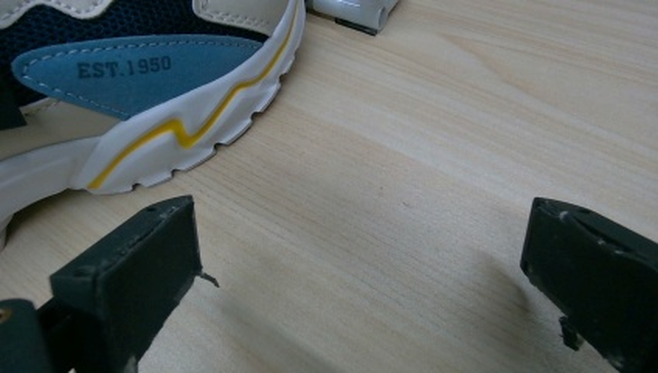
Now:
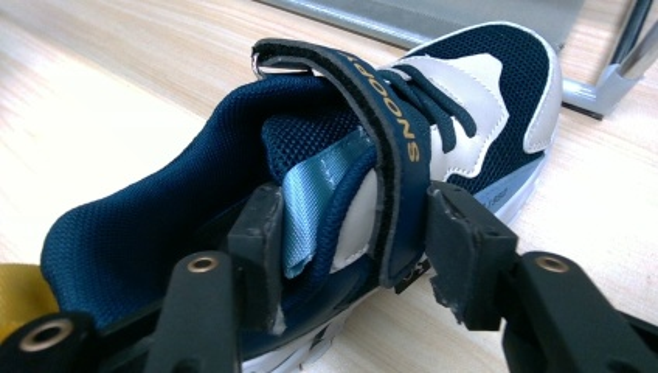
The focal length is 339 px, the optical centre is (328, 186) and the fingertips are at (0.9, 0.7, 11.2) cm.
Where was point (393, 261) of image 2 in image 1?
out of view
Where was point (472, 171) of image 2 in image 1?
[86, 11]
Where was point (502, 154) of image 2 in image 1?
[150, 6]
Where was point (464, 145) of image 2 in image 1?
out of view
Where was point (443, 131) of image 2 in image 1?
out of view
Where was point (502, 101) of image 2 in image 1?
out of view
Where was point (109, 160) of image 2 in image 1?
out of view
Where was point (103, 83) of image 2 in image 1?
out of view
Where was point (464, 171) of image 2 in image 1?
[68, 9]
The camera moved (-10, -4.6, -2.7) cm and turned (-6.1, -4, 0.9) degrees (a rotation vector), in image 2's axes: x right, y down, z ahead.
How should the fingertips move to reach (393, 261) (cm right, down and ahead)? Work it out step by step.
Match in image 1: out of view, so can't triangulate
Depth by eye: about 9.1 cm
Right of the camera = (x - centre x) * depth / focal length = (393 - 328) * 9.1 / 339 = 1.7 cm
Down from the camera = (y - centre y) * depth / focal length = (261 - 186) * 9.1 / 339 = 2.0 cm
From the fingertips = (right, down, depth) - fingertips = (1.7, 2.0, 9.1) - (0.9, 0.7, 11.2) = (0.8, 1.3, -2.1) cm
If I closed now, would that point be between the fingertips? yes
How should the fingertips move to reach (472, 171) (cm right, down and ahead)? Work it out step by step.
Match in image 1: (86, 11)
Lens distortion: small
With the camera's turn undone = (86, 11) rotated by (6.1, 4, -0.9) degrees = (104, -24)
Shift in x = 104 - 472 = -368 px
Pixels from centre = 104 - 328 = -224 px
Depth = (focal length * move right - pixels from centre * move ahead) / shift = (339 * (-10) - (-224) * (-2.7)) / (-368) = (-3390 - 604.8) / (-368) = -3994.8 / (-368) = 10.9 cm
Right of the camera = (x - centre x) * depth / focal length = (472 - 328) * 10.9 / 339 = 4.6 cm
Down from the camera = (y - centre y) * depth / focal length = (171 - 186) * 10.9 / 339 = -0.5 cm
From the fingertips = (right, down, depth) - fingertips = (4.6, -0.5, 10.9) - (0.9, 0.7, 11.2) = (3.7, -1.2, -0.3) cm
If I closed now, would that point be between the fingertips? maybe
